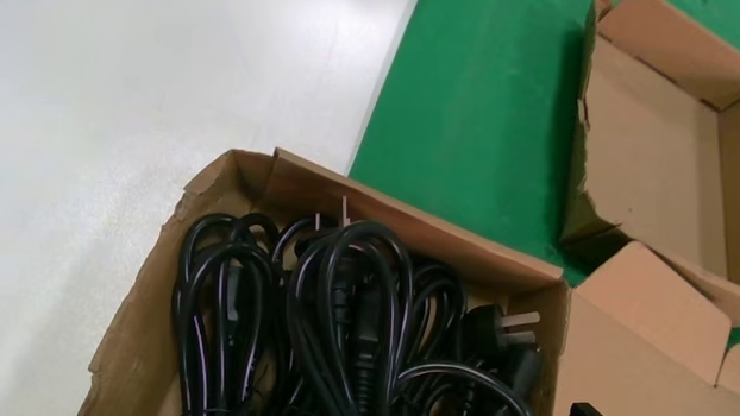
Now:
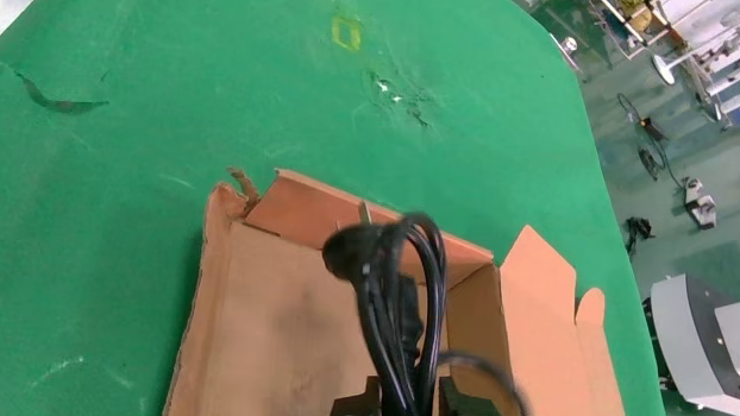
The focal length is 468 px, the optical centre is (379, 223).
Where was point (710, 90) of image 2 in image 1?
out of view
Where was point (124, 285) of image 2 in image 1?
[534, 45]
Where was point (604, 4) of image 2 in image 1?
out of view
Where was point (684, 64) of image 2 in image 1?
out of view
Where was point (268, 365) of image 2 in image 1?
[607, 110]
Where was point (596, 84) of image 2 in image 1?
out of view
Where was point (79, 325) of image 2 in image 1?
[518, 56]
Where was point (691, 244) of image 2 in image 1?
out of view
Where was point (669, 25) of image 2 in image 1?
out of view
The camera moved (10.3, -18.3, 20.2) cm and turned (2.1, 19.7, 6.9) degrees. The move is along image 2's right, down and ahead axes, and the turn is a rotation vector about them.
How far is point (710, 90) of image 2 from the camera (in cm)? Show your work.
Match in image 1: out of view, so can't triangulate
Estimated depth ≈ 505.0 cm
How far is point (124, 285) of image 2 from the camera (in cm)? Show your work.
Match in image 1: (534, 45)
Lens distortion: small
Corrected for the turn = (534, 45) rotated by (-2.1, -19.7, -6.9) degrees = (347, 65)
Disparity in x = 347 - 124 = 223 px
Pixels from centre = 347 - 379 = -32 px
Depth = (focal length × move right - pixels from centre × move ahead) / disparity = (468 × 10.3 - (-32) × 20.2) / 223 = (4820.4 - (-646.4)) / 223 = 5466.8 / 223 = 24.5 cm
